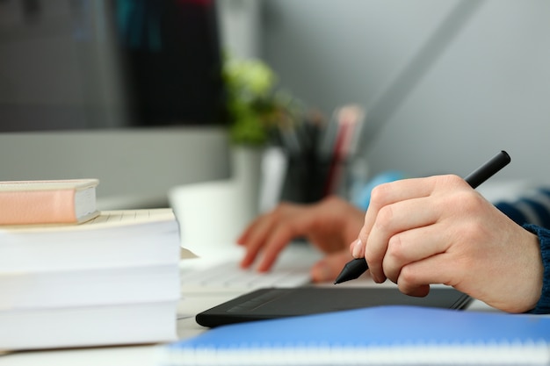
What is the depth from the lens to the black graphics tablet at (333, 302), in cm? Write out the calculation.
Opposite edges: (196, 317), (472, 298)
Real size across the view ≈ 21.8 cm
Size in the image = √((472 - 196)² + (317 - 298)²) = 277 px
Focal length ≈ 1250 px
Depth = focal length · real size / size in the image = 1250 · 21.8 / 277 = 98.4 cm
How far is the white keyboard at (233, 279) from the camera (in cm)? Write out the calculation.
Opposite edges: (180, 262), (316, 260)
Real size across the view ≈ 14.0 cm
Size in the image = √((316 - 180)² + (262 - 260)²) = 136 px
Depth = focal length · real size / size in the image = 1250 · 14.0 / 136 = 128.7 cm
